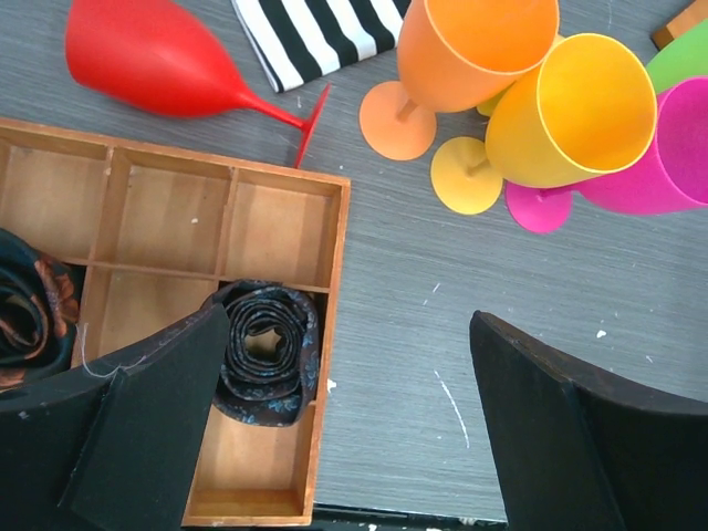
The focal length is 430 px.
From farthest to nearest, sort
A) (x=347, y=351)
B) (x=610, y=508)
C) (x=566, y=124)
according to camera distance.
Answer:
(x=347, y=351) → (x=566, y=124) → (x=610, y=508)

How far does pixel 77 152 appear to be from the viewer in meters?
0.32

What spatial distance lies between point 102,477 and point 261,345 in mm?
276

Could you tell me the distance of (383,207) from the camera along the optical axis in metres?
0.39

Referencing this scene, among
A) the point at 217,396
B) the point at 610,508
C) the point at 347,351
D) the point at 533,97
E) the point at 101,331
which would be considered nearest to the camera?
the point at 610,508

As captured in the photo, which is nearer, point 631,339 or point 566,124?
point 566,124

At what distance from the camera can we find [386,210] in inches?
15.38

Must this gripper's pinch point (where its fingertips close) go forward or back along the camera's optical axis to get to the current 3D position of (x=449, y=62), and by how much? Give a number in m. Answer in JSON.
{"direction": "forward", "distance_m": 0.088}

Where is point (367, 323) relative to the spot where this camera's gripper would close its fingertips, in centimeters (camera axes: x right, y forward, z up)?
(1.4, 23.2, -3.2)

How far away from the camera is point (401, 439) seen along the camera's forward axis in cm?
38.2

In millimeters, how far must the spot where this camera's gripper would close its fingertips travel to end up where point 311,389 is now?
175

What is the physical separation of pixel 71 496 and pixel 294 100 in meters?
0.36

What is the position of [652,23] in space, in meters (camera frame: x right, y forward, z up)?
(0.327, 0.471, 0.268)

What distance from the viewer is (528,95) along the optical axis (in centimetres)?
24.7

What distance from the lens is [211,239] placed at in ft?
1.15

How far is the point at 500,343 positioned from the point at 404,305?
27.0cm

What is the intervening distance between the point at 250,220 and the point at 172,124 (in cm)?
10.1

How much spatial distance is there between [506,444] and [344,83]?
13.76 inches

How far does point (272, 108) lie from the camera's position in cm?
33.0

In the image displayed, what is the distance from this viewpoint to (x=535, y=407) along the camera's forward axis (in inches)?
3.82

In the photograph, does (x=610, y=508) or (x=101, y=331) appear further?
(x=101, y=331)

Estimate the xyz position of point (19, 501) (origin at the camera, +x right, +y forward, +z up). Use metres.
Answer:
(-0.048, 0.061, -0.033)

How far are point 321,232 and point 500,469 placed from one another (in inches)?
10.89

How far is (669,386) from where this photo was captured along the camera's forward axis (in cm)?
45.0

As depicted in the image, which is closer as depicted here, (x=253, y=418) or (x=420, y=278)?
(x=253, y=418)

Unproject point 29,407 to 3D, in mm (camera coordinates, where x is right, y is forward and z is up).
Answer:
(-46, 61, -20)

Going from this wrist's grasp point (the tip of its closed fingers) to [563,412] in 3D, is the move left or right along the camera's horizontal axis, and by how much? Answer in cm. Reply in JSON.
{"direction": "right", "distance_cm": 4.3}
